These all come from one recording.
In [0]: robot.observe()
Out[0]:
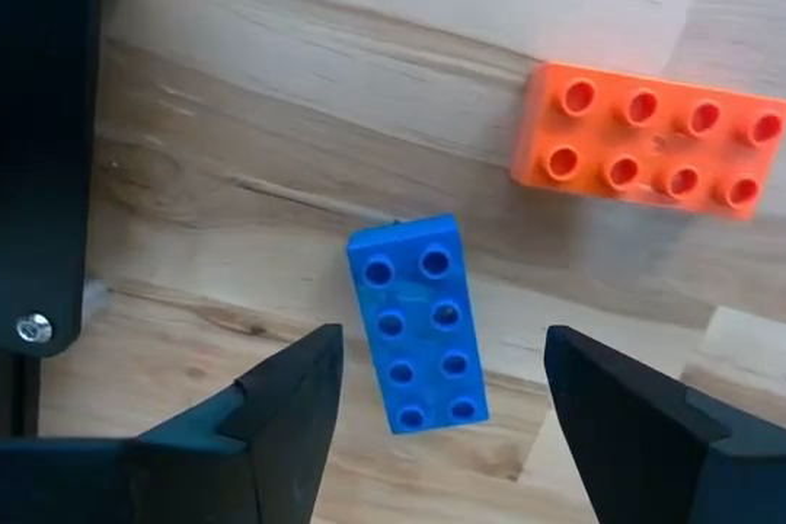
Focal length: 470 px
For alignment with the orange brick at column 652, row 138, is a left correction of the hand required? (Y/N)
N

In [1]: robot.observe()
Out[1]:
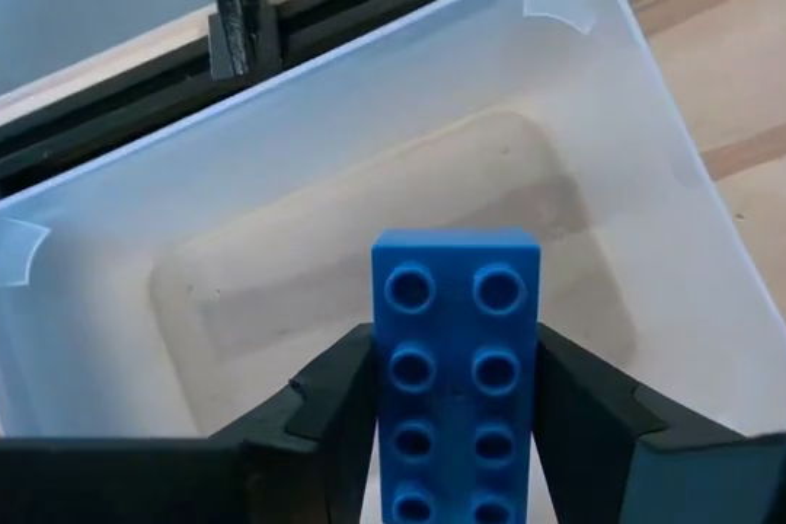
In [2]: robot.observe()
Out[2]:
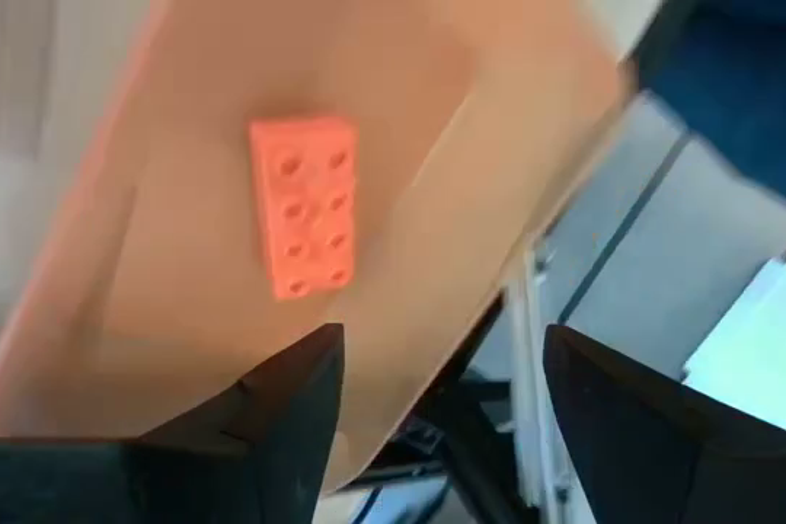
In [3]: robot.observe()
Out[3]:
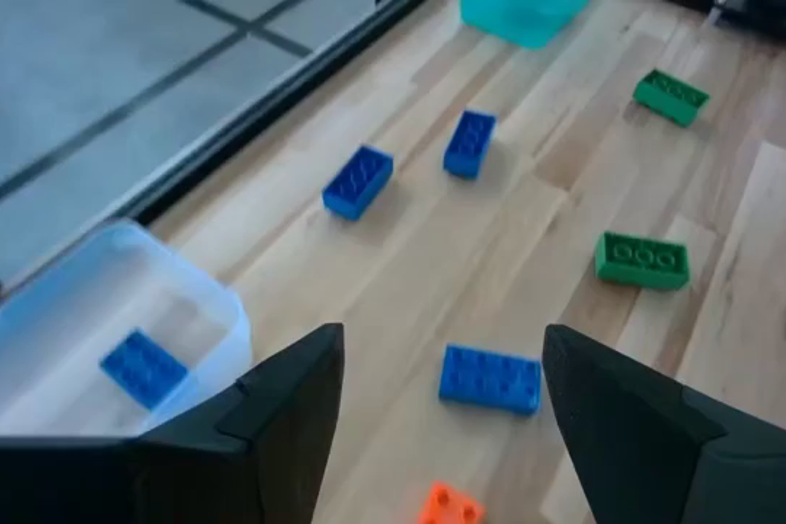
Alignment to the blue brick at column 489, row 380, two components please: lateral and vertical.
right: 1.6 inches and down: 4.7 inches

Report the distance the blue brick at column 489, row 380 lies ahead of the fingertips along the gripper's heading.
6.6 inches

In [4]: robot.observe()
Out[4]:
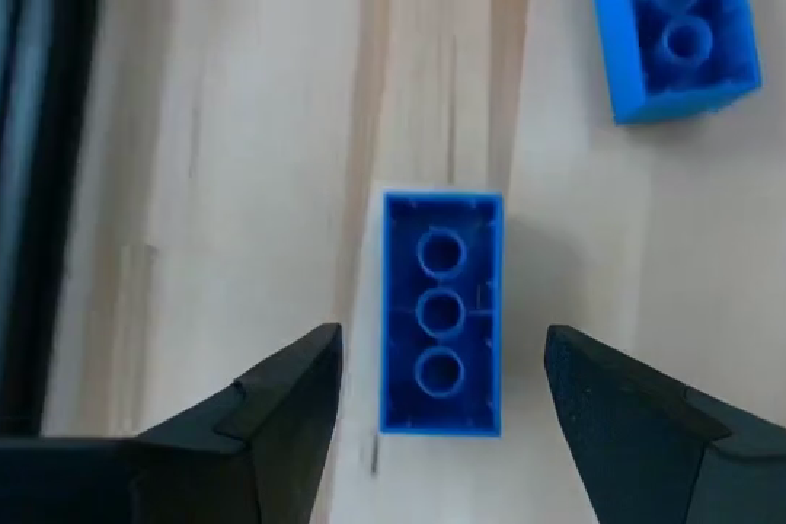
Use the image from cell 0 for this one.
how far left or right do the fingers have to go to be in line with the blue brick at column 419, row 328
left: 0.3 inches

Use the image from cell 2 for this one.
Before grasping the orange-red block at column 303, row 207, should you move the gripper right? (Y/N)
N

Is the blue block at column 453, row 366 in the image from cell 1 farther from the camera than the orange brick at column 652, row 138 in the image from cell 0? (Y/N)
N

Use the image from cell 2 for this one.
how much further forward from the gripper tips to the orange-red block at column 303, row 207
2.9 inches

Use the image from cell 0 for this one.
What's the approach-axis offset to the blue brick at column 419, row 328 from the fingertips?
1.1 inches

